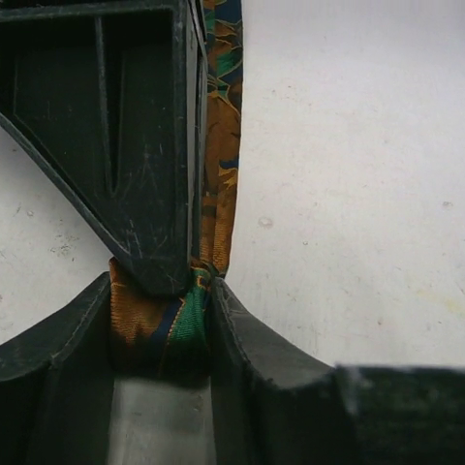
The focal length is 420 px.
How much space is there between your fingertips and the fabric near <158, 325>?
About 3.0 centimeters
